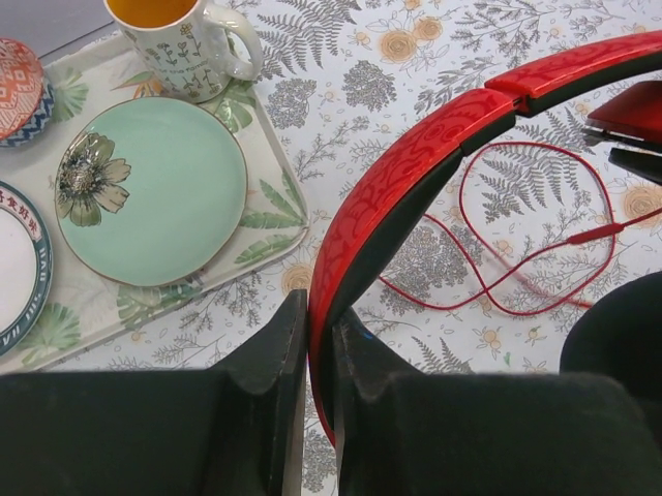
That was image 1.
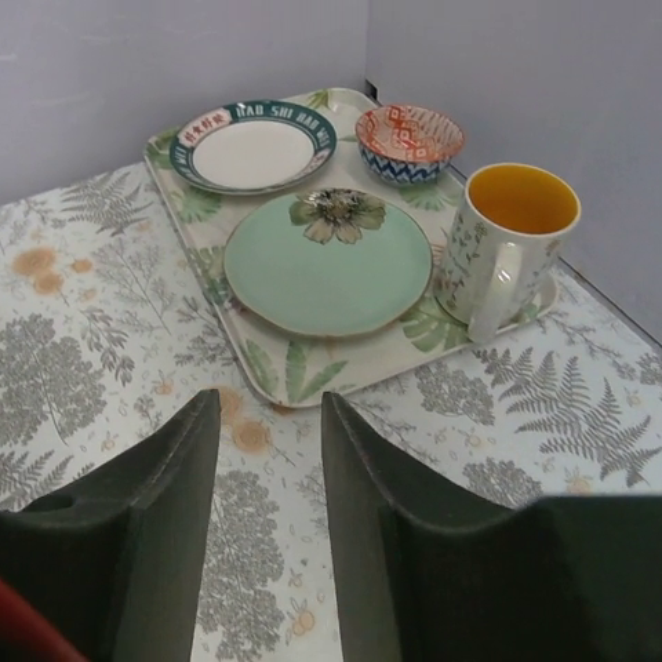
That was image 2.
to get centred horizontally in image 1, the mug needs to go right.
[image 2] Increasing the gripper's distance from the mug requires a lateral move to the left.
